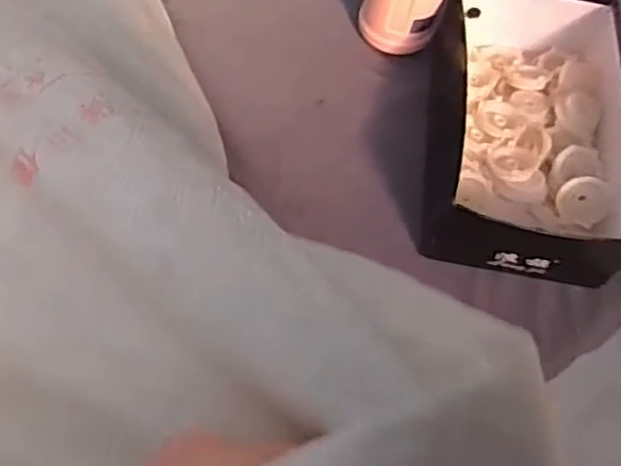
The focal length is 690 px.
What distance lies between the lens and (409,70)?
2.568 feet

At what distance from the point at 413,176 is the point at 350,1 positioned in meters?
0.284

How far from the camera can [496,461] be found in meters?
0.148

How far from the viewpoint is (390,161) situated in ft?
2.455

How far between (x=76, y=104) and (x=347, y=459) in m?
0.228

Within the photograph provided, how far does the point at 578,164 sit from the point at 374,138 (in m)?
0.203

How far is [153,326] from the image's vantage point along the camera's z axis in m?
0.244

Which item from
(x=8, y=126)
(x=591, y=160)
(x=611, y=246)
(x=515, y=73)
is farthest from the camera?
(x=515, y=73)

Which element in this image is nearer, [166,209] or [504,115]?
[166,209]

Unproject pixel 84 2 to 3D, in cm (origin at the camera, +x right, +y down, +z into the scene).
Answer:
(-21.2, -21.6, 61.4)

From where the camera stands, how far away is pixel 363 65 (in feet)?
2.593

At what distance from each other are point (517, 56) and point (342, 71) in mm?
188

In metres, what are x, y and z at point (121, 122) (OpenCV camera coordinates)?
(-0.085, -0.049, 0.299)

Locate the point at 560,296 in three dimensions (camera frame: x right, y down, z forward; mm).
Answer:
(226, 55, 675)

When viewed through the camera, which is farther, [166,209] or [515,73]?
[515,73]

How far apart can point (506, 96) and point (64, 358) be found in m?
0.582

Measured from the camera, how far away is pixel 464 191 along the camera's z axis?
70.2 centimetres

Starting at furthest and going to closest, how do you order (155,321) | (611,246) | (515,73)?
(515,73) → (611,246) → (155,321)

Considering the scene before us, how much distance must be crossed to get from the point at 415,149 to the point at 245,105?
0.649 feet

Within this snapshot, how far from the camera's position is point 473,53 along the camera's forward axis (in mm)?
764

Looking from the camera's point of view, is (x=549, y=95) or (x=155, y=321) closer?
(x=155, y=321)

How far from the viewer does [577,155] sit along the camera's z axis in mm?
672

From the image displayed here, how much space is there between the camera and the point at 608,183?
669 mm
